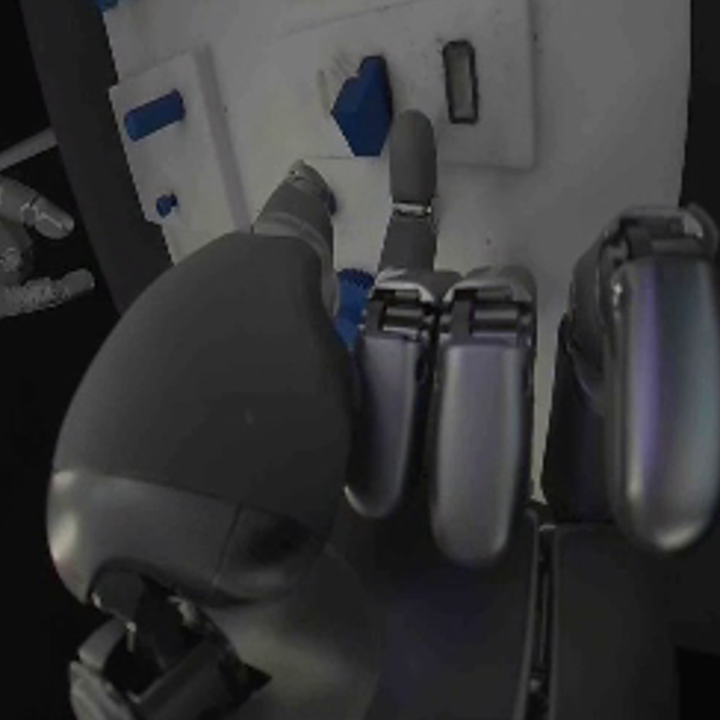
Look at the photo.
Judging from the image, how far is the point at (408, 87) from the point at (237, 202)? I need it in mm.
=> 143 mm
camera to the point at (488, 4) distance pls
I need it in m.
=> 0.104 m
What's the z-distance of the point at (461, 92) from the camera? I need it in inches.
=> 5.0 in
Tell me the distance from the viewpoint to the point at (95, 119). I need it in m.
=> 0.354 m
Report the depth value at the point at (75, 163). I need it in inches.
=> 18.3 in
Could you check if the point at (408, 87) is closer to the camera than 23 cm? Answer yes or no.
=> Yes
